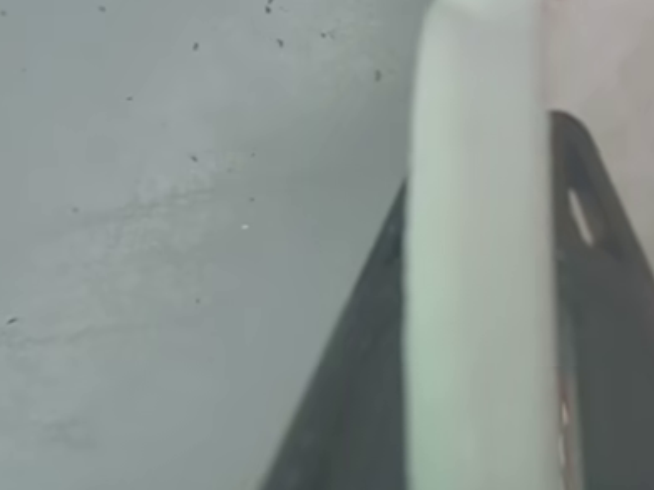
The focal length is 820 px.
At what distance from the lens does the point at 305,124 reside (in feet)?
0.854

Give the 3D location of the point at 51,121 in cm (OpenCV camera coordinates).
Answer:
(-8.2, -3.9, 27.4)

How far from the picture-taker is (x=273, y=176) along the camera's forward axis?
0.266m

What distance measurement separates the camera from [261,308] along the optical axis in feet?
0.906

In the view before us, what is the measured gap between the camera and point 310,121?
0.852 ft

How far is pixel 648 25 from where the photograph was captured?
153mm

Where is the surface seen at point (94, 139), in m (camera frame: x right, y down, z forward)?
(-0.069, -0.033, 0.272)

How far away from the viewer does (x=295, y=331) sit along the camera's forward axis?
0.906 ft

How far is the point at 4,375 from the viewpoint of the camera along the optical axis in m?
0.295

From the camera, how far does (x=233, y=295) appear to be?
276 millimetres

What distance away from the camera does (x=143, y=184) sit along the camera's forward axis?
273mm

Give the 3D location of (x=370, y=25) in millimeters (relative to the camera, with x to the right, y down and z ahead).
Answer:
(12, -66, 249)
